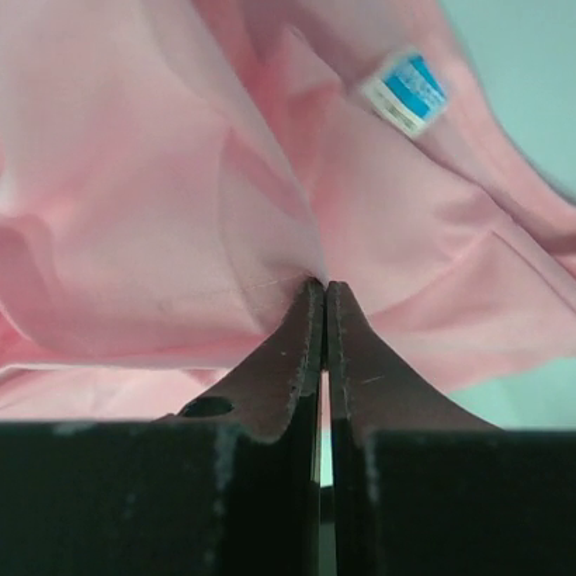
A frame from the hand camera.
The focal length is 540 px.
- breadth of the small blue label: 22 mm
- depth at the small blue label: 185 mm
